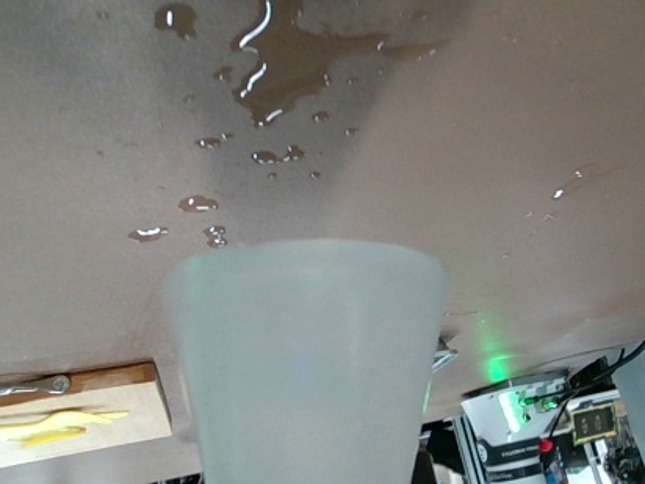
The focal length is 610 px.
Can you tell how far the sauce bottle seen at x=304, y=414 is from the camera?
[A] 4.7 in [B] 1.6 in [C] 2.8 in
A
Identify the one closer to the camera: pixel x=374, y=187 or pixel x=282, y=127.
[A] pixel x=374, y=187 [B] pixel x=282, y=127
B
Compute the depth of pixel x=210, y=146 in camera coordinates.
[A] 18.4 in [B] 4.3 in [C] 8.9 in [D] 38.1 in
C
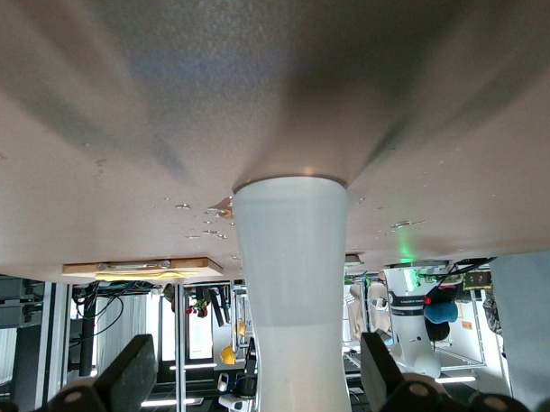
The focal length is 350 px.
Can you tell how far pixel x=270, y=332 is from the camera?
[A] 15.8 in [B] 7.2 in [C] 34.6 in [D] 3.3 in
B
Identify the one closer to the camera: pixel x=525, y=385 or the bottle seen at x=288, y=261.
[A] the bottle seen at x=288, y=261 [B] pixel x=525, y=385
A
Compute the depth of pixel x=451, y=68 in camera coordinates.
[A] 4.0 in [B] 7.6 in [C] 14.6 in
A
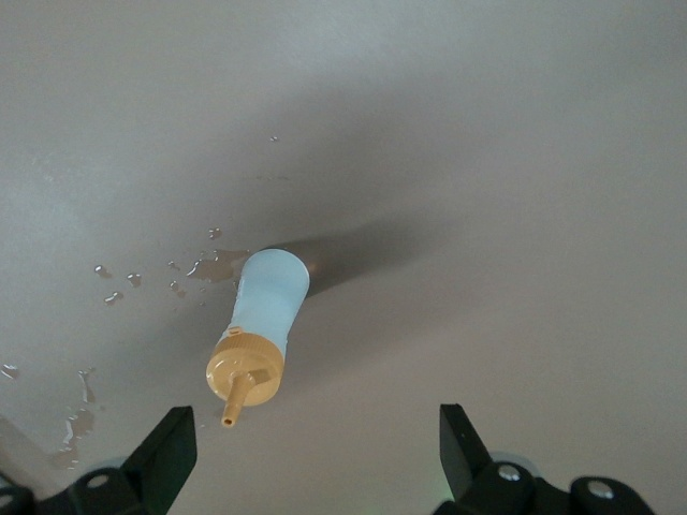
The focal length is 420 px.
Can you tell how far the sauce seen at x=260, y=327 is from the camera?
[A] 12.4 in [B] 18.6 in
A
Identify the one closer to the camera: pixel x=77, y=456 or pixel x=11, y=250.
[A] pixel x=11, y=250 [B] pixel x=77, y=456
A
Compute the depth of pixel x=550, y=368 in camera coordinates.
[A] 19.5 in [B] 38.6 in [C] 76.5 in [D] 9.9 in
A
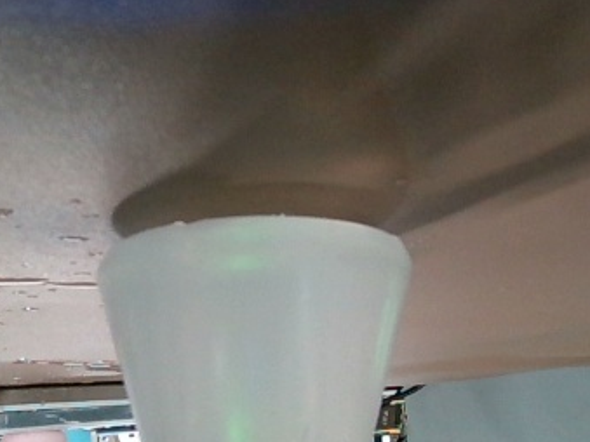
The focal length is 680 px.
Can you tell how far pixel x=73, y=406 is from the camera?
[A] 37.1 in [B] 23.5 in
B
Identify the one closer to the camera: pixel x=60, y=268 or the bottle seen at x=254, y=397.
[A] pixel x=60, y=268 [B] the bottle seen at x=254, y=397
B
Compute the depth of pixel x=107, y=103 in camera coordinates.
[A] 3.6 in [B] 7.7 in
A
